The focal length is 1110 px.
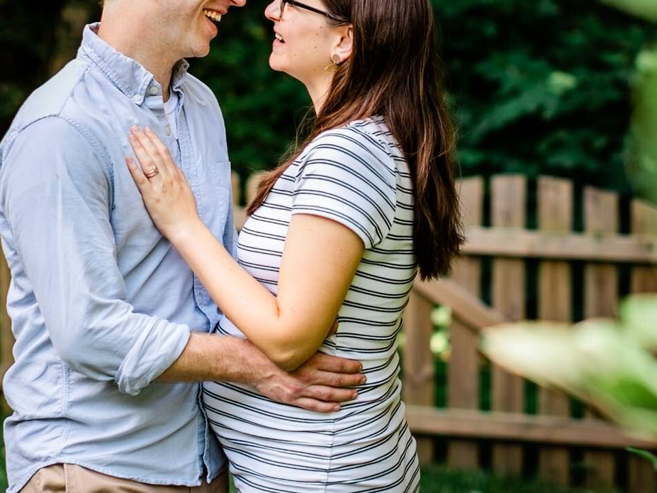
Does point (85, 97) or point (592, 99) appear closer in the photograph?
point (85, 97)

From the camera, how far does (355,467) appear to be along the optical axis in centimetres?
206

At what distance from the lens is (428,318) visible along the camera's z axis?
5.06m

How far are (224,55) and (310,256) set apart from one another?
5.27 meters

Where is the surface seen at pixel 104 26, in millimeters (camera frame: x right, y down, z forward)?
(-424, -421, 2169)

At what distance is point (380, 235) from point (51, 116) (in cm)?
60

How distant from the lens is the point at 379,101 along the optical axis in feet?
6.91

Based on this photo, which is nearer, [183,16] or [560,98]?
[183,16]

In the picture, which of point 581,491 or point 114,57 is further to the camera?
point 581,491

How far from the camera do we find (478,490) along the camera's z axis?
15.9ft

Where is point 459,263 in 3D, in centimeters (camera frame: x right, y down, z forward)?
(59, 8, 501)

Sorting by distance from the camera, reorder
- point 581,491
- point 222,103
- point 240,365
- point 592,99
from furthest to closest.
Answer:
point 222,103, point 592,99, point 581,491, point 240,365

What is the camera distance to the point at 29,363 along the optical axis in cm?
212

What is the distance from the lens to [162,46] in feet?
7.14

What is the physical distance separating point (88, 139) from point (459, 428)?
3.43 meters

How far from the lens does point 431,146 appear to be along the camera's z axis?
2.12 m

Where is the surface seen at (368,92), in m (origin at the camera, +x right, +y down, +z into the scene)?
(0.08, -0.30, 2.13)

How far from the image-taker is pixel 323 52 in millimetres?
2188

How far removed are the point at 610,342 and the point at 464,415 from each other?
465cm

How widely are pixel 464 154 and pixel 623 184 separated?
33.1 inches

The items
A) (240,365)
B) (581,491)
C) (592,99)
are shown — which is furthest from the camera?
(592,99)

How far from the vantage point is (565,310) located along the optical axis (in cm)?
492

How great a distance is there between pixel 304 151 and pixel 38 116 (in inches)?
18.2
